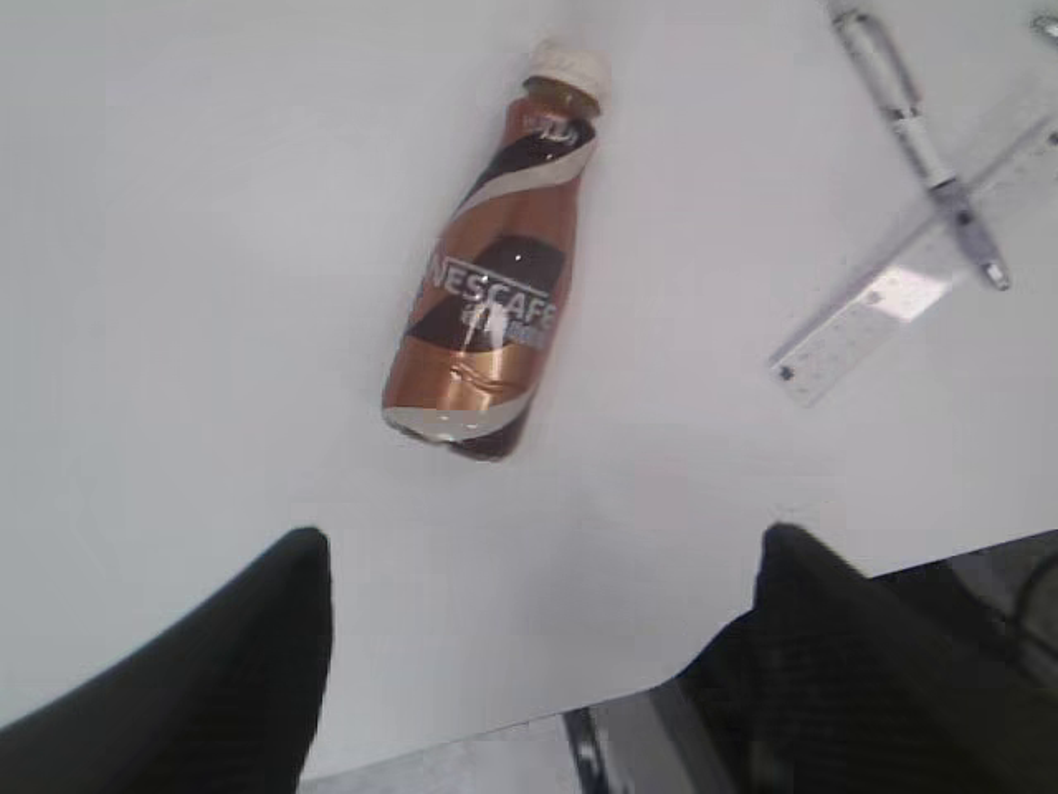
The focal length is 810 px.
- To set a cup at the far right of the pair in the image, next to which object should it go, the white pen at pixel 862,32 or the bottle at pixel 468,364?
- the white pen
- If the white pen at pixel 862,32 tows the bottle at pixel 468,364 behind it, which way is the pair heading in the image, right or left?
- right
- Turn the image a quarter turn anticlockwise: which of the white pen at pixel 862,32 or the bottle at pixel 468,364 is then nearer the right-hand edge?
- the bottle
